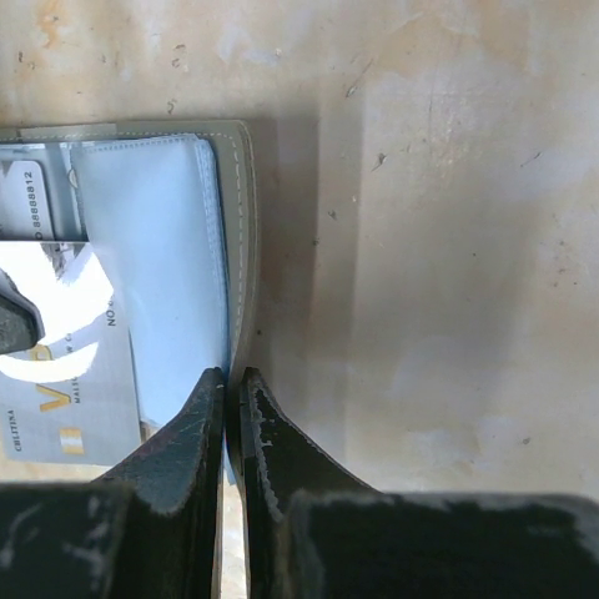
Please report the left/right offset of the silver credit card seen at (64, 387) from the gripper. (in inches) Close to 2.4 inches to the left.
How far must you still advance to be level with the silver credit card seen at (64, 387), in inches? Something like 0.7 inches.
